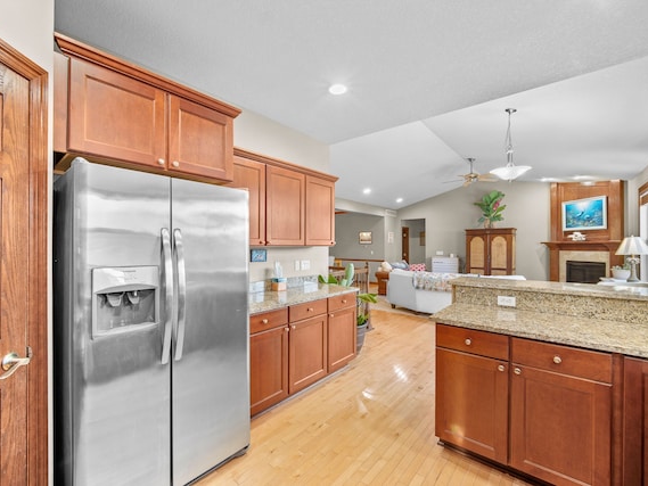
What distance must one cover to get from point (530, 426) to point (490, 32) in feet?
7.36

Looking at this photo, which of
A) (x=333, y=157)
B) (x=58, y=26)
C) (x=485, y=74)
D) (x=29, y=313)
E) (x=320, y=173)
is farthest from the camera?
(x=333, y=157)

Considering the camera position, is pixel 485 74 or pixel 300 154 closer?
pixel 485 74

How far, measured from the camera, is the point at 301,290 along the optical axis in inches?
130

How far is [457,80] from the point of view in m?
2.45

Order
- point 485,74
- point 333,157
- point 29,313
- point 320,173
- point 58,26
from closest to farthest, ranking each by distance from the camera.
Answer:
point 29,313 → point 58,26 → point 485,74 → point 320,173 → point 333,157

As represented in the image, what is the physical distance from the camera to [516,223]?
9118mm

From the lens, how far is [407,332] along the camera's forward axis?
4.99 meters

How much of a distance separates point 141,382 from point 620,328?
103 inches

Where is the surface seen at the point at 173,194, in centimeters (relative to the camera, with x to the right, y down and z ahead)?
(-81, -26, 171)

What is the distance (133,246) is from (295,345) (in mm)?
1656

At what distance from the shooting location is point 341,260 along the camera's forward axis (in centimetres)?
1178

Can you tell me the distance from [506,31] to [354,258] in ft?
32.4

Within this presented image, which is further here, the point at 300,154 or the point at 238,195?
the point at 300,154

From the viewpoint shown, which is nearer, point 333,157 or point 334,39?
point 334,39

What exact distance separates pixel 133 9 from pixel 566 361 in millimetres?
2927

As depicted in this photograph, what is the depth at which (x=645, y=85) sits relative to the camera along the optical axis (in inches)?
121

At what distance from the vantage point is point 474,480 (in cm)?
192

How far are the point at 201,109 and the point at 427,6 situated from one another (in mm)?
1463

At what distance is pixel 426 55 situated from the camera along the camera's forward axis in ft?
6.91

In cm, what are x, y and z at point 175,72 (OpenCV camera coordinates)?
(-108, -124, 232)

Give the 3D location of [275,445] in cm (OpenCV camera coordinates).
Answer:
(-34, 140, 222)

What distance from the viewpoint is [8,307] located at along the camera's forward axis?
123 cm
